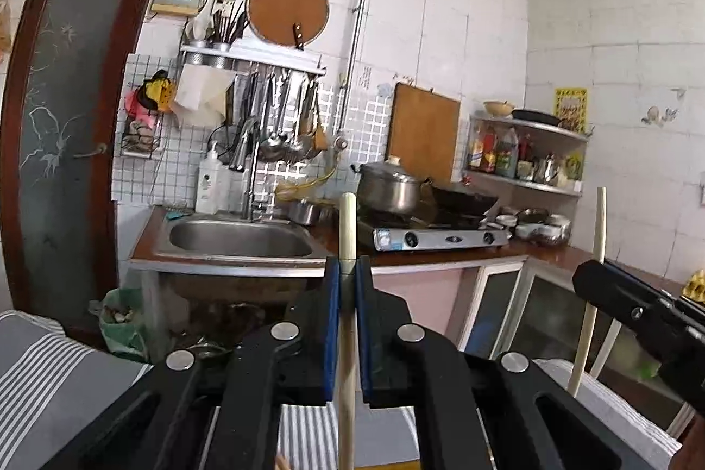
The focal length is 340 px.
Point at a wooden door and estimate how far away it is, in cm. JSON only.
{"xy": [59, 144], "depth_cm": 99.9}
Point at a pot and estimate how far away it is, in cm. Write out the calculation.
Pixel: (396, 187)
Edges: (359, 180), (420, 195)
Size in the image = sqrt((420 - 359)^2 + (195 - 180)^2) = 63 px
Actual size ≈ 23.5 cm
Depth = focal length * actual size / size in the image = 340 * 23.5 / 63 = 126.8 cm
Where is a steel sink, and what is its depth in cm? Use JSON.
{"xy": [238, 239], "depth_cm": 104.9}
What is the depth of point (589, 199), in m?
1.560
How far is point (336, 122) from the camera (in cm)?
145.8
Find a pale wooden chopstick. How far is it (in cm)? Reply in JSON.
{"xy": [345, 383], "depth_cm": 10.2}
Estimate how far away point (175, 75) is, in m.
1.118
